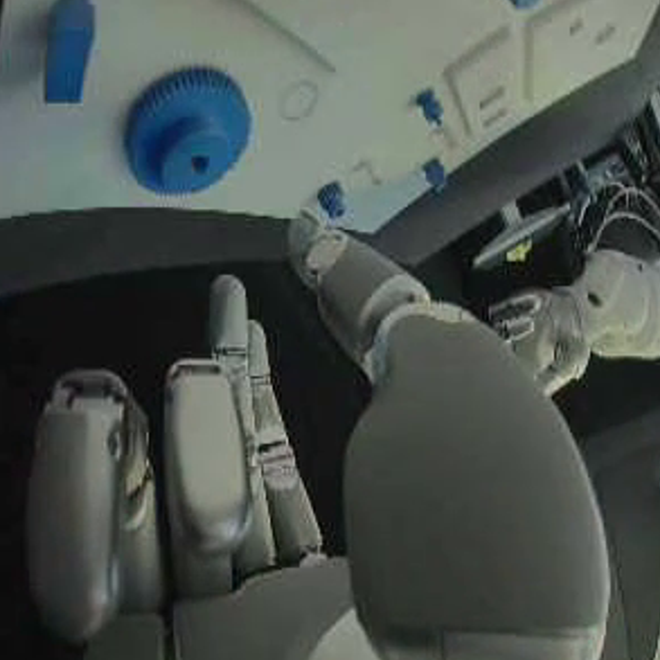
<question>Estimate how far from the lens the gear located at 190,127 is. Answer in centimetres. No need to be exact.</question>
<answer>11 cm</answer>
